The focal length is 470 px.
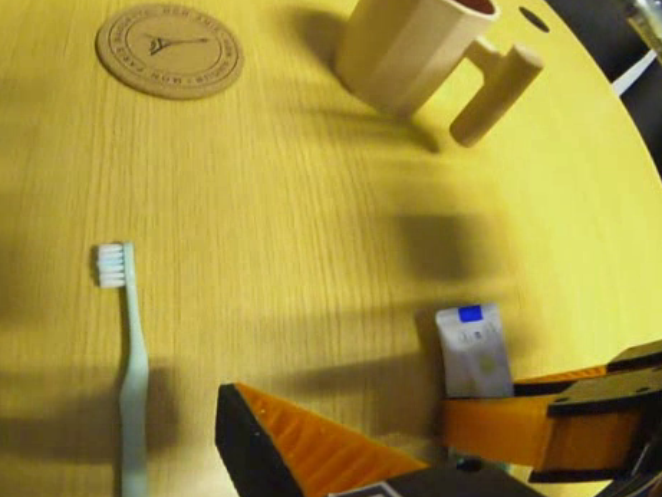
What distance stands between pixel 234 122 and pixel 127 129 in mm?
60

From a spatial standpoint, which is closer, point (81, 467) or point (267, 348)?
point (81, 467)

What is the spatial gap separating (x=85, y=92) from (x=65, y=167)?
55mm

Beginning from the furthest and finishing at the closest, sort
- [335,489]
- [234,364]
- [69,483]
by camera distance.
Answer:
[234,364] → [69,483] → [335,489]

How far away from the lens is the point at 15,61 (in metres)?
0.190

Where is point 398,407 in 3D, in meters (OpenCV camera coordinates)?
(0.044, 0.093, 0.233)

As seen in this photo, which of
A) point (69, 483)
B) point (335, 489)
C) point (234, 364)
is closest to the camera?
point (335, 489)

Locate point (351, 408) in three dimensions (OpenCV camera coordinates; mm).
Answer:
(17, 88, 219)

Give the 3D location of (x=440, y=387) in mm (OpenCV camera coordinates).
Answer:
(69, 86, 249)

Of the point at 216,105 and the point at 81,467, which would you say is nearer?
the point at 81,467

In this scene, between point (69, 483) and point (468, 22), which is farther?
point (468, 22)

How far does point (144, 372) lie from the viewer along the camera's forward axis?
17.1 centimetres

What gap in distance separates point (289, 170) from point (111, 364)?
144 millimetres

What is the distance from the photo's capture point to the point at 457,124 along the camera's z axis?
11.62 inches

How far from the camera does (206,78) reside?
9.52 inches

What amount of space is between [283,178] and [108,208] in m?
0.094

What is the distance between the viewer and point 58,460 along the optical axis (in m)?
0.148

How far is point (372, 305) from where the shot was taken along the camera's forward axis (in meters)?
0.243

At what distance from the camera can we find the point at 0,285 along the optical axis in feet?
0.514

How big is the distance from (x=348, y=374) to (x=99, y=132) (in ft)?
0.612

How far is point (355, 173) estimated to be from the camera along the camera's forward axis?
26.7 centimetres

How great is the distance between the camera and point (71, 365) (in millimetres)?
162

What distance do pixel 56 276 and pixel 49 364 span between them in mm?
44
